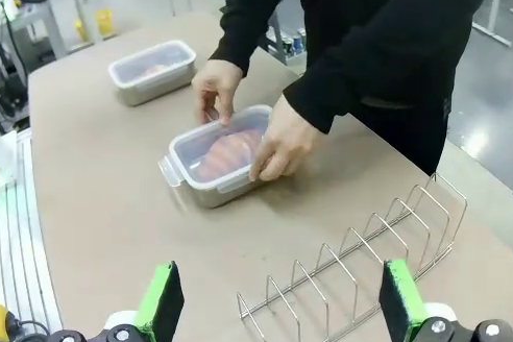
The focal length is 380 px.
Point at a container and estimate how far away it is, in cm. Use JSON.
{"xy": [164, 78], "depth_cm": 78.2}
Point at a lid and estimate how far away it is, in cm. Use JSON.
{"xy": [210, 156], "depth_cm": 61.4}
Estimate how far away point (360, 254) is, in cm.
49.4
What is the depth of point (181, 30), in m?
1.059
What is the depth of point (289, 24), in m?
2.964
